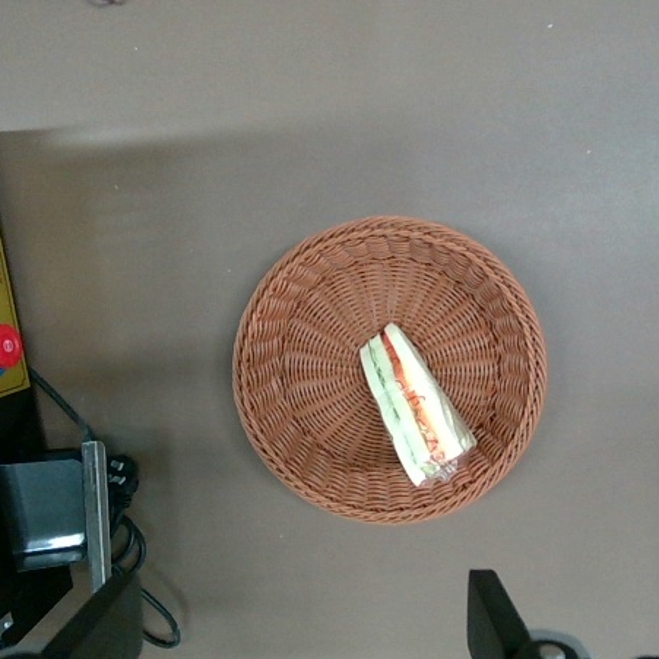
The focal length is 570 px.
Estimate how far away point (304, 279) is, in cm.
53.9
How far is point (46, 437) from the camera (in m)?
0.60
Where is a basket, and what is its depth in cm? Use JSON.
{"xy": [295, 322], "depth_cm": 56.3}
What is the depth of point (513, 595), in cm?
62.3
